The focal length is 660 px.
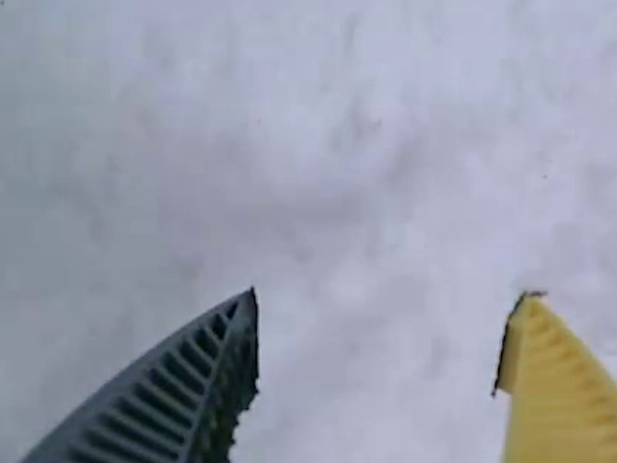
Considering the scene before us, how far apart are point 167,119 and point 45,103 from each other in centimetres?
3.1

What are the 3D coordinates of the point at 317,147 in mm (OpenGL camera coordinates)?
(2, 21, -165)

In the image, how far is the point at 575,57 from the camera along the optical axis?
0.166 meters

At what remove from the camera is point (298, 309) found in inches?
6.59

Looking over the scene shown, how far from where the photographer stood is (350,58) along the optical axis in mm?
164

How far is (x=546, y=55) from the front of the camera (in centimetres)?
16.6

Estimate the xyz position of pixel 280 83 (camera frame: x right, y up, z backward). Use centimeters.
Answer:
(-0.7, 3.7, -16.4)

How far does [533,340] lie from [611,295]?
6.7 centimetres

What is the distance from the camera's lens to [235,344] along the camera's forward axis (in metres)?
0.113

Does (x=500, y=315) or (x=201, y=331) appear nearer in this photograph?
(x=201, y=331)

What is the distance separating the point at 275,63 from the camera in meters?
0.164

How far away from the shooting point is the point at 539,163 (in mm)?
167

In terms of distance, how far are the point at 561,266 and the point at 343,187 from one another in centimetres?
5.7

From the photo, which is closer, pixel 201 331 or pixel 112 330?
pixel 201 331

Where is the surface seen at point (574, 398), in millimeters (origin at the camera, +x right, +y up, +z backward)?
(39, -24, -101)

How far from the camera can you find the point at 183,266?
0.166 m

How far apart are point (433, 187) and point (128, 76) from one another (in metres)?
0.082

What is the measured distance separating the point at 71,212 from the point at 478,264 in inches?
4.04

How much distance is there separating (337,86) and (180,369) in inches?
3.48

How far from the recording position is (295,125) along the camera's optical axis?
0.165 meters
